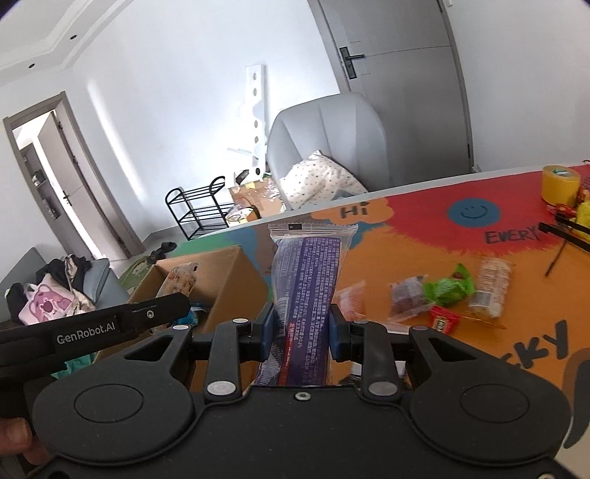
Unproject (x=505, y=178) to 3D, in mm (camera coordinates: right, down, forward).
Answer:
(398, -128, 427)

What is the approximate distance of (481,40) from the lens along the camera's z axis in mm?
905

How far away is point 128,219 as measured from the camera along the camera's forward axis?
2.509 meters

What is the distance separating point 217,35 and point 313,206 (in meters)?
1.804

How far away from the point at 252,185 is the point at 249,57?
36.85 inches

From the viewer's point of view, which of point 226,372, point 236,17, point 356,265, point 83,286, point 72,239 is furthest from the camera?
point 72,239

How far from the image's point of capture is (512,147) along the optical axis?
40.78 inches

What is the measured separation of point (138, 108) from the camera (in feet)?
6.227

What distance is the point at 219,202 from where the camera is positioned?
203.7 centimetres

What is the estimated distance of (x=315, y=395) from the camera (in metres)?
0.056

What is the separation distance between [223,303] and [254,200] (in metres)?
1.686

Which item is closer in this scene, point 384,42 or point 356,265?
point 356,265

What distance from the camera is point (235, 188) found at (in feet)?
6.155

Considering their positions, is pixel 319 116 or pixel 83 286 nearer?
pixel 319 116

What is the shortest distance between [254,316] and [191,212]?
2.334m

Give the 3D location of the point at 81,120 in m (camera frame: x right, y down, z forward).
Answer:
(-2.218, -1.232, 1.876)

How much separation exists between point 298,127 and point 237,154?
2.885 ft

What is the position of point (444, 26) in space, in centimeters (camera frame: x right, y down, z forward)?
(91.9, -141.5, 119.3)

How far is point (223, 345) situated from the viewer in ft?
0.255

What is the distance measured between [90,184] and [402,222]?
2.998 metres

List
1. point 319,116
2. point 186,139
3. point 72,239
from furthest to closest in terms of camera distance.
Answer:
1. point 72,239
2. point 186,139
3. point 319,116

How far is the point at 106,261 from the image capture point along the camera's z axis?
1396 millimetres

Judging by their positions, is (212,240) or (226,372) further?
(212,240)
